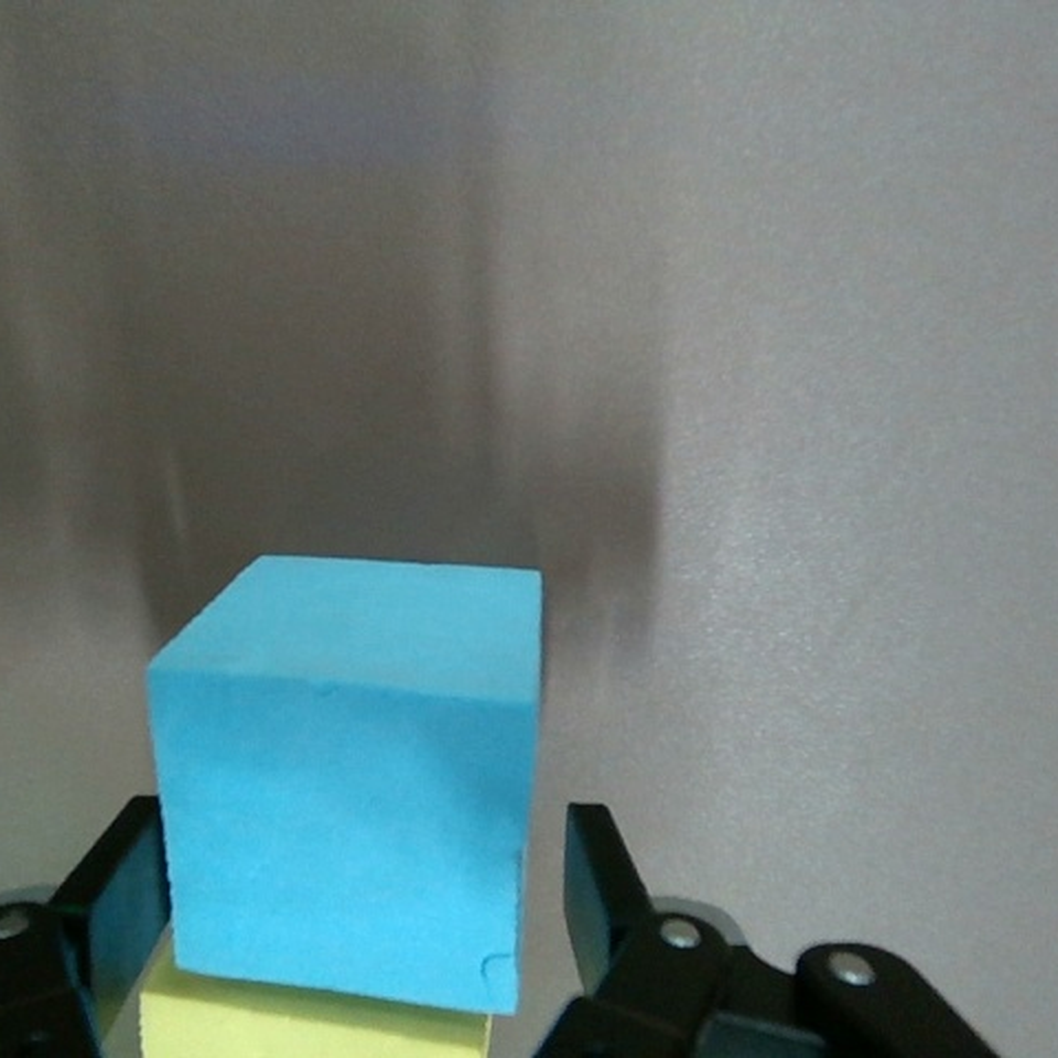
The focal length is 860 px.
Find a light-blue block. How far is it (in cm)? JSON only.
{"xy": [344, 706], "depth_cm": 12.4}
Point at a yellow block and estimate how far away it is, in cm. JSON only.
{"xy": [192, 1015], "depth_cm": 14.1}
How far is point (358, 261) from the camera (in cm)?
16.5
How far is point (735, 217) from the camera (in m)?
0.153
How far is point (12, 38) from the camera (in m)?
0.162
